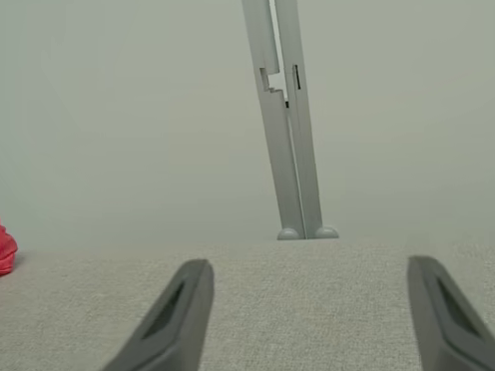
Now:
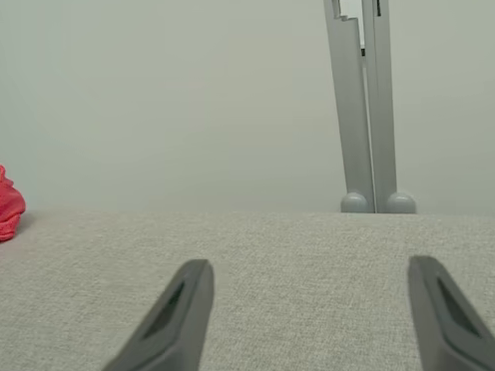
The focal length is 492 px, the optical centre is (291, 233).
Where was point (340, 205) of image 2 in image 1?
[278, 238]
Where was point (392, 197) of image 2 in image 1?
[319, 231]
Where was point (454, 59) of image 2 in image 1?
[358, 120]
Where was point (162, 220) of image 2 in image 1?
[137, 251]
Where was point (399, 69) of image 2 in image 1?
[317, 128]
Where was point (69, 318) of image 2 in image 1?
[80, 320]
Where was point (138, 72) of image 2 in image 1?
[99, 132]
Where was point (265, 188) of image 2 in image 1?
[213, 228]
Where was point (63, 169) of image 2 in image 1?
[25, 218]
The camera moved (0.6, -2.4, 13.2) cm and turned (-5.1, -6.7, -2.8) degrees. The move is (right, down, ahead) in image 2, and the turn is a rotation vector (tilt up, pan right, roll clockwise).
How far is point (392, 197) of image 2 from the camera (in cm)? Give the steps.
Match in image 1: (319, 231)
Lens distortion: small
With the camera's turn undone = (319, 231) rotated by (5.1, 6.7, 2.8) degrees = (379, 190)
Parallax in x = 379 − 392 = -13 px
Pixels from centre = 379 − 291 = 88 px
Depth = (focal length × move right − pixels from centre × move ahead) ÷ parallax = (492 × 0.6 − 88 × 13.2) ÷ (-13) = (295.2 − 1161.6) ÷ (-13) = -866.4 ÷ (-13) = 66.6 cm
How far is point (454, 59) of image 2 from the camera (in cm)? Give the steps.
Match in image 1: (358, 120)
Lens distortion: small
With the camera's turn undone = (358, 120) rotated by (5.1, 6.7, 2.8) degrees = (427, 74)
Parallax in x = 427 − 454 = -27 px
Pixels from centre = 427 − 291 = 136 px
Depth = (focal length × move right − pixels from centre × move ahead) ÷ parallax = (492 × 0.6 − 136 × 13.2) ÷ (-27) = (295.2 − 1795.2) ÷ (-27) = -1500 ÷ (-27) = 55.6 cm
